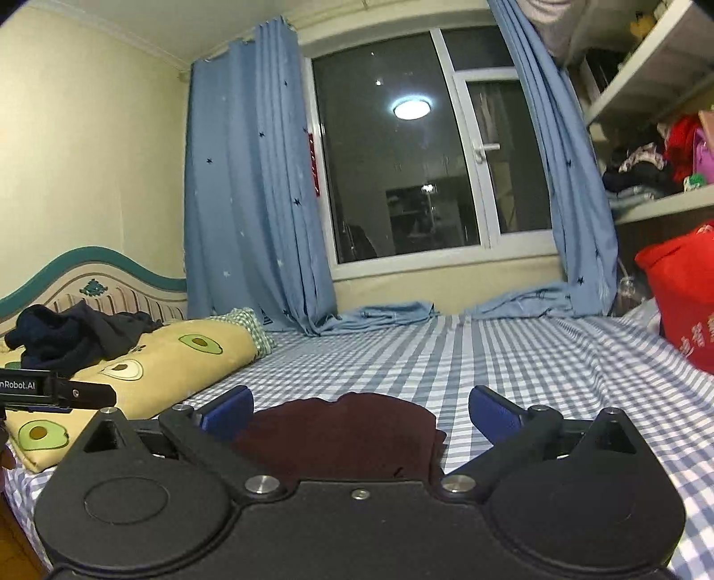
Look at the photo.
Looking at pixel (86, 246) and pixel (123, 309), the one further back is pixel (123, 309).
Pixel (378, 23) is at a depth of 5 ft.
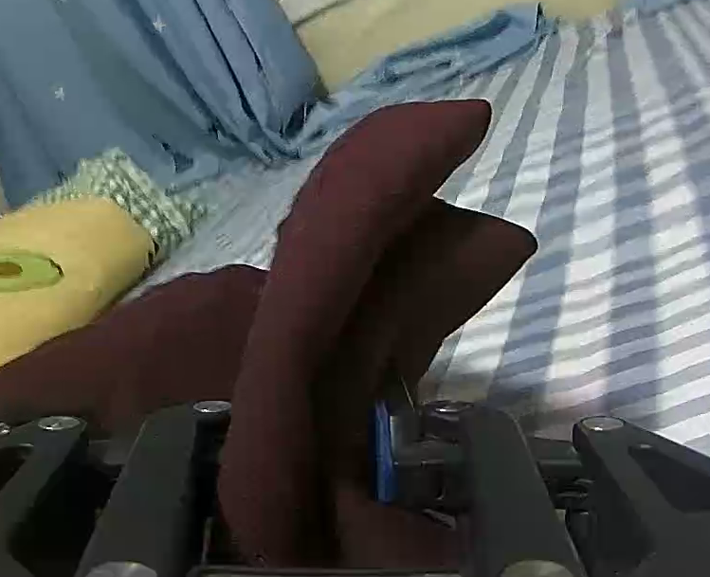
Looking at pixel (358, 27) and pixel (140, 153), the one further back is pixel (140, 153).
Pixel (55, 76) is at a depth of 5 ft.
